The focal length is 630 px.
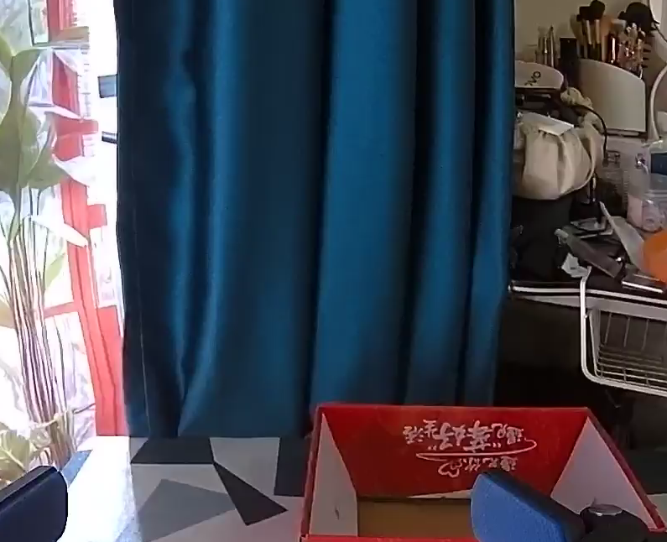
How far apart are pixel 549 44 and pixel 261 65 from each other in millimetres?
636

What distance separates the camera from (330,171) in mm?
643

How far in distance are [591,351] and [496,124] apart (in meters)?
0.289

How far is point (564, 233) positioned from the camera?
2.557ft

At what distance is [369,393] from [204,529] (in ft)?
0.849

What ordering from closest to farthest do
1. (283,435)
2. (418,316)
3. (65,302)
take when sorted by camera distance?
(418,316), (283,435), (65,302)

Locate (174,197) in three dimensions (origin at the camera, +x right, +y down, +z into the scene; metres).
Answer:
(-0.170, -0.081, 0.661)

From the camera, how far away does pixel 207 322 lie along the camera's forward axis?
700 mm

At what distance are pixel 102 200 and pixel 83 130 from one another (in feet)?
0.440

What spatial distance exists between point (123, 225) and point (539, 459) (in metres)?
0.516

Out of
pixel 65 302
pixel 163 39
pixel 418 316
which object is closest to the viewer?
pixel 163 39

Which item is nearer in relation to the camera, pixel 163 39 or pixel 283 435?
pixel 163 39

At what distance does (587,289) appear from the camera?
0.683m

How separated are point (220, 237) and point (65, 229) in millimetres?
494

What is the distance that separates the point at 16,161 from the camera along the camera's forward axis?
883 millimetres

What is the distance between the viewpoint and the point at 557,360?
1.223m

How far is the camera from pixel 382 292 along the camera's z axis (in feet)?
2.272

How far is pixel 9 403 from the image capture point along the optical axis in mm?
914

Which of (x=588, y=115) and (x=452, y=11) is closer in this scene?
(x=452, y=11)

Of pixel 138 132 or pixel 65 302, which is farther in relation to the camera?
pixel 65 302

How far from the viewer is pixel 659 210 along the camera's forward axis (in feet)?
2.592

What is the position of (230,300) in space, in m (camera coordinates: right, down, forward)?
(-0.112, 0.032, 0.677)

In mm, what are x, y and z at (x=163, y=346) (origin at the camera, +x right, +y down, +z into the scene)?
(-211, 93, 755)
